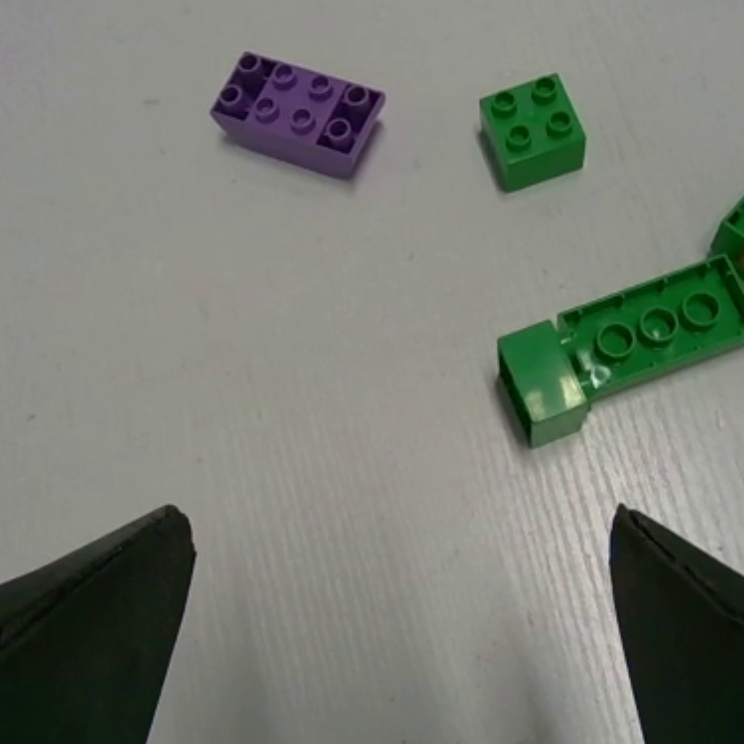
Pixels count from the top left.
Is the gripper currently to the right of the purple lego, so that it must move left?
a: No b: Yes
b: Yes
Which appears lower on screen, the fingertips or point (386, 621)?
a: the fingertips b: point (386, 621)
b: point (386, 621)
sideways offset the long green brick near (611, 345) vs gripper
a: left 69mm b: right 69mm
b: right 69mm
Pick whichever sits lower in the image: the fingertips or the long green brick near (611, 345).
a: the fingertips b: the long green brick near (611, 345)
a: the fingertips
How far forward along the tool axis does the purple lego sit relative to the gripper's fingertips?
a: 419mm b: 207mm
b: 207mm
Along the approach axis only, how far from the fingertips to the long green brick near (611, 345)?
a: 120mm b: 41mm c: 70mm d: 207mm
a: 120mm
